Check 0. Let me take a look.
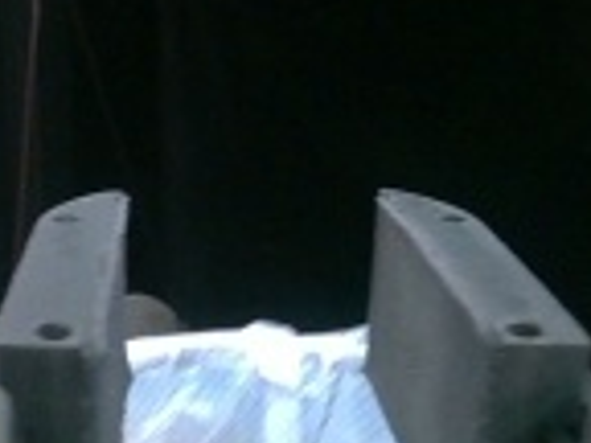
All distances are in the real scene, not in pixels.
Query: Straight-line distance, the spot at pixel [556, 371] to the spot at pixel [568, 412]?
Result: 0.4 cm
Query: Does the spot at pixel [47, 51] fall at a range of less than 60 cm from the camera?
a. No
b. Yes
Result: a. No
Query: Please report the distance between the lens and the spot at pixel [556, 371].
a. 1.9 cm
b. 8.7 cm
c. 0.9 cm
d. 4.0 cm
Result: b. 8.7 cm
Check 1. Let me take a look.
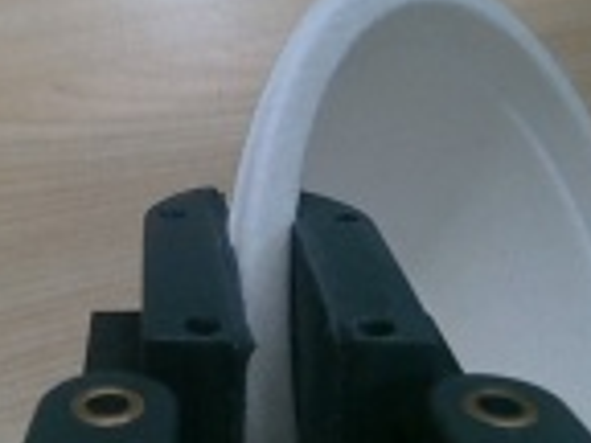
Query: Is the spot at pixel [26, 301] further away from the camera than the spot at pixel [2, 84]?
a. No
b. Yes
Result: a. No
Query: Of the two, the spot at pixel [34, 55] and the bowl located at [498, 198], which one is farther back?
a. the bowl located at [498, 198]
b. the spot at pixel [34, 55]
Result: b. the spot at pixel [34, 55]
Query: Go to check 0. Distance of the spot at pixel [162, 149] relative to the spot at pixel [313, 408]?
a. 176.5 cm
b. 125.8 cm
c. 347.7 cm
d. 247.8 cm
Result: b. 125.8 cm
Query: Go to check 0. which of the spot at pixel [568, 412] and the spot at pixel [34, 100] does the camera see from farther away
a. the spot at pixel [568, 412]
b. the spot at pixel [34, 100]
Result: b. the spot at pixel [34, 100]
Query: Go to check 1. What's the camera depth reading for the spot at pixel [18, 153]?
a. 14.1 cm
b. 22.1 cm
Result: b. 22.1 cm
